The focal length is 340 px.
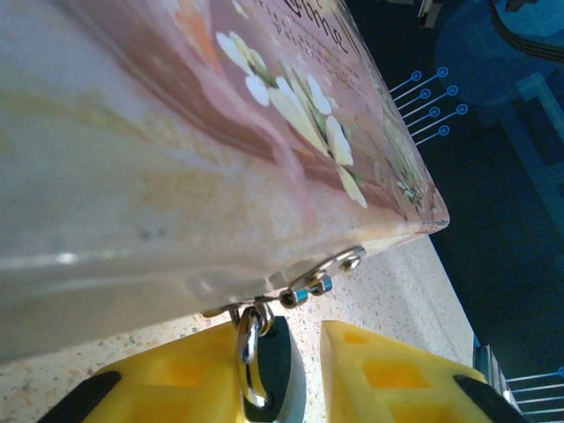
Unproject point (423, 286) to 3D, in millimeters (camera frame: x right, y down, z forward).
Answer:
(168, 90, 405)

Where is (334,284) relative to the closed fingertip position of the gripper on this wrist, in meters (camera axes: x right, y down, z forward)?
(0.034, 0.014, 0.135)

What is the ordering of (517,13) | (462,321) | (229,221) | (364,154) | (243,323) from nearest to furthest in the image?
(229,221) < (243,323) < (364,154) < (462,321) < (517,13)

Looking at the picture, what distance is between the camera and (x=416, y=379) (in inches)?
2.54

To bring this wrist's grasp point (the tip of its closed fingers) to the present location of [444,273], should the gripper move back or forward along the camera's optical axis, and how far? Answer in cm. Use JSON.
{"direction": "forward", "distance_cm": 44.2}

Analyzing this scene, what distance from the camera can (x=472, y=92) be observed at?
22.39 inches

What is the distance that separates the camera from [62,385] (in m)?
0.09

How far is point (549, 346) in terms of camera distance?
21.14 inches

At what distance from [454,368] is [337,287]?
166mm

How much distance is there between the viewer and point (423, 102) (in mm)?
608

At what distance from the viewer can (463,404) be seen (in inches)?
2.15

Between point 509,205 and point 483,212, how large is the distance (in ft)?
0.13

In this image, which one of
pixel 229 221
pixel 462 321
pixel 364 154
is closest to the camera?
pixel 229 221

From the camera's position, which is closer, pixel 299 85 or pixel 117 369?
pixel 117 369

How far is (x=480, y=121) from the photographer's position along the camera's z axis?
0.56 metres

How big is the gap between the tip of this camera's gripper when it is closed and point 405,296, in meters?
0.28

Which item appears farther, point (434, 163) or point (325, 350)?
point (434, 163)

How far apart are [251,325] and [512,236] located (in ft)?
2.02

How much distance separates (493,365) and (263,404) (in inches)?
24.69

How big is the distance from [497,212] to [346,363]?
0.60 m

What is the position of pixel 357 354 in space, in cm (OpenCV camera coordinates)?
(1.6, 3.0, 7.0)

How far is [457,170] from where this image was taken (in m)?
0.59

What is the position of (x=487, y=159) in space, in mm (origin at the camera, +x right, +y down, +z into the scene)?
(341, -86, 564)

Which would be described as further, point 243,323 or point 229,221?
point 243,323

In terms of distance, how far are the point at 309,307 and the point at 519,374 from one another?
1.856ft

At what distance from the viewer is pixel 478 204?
1.886 feet

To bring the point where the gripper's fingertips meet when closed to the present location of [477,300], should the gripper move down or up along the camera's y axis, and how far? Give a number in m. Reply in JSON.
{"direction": "down", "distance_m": 0.120}
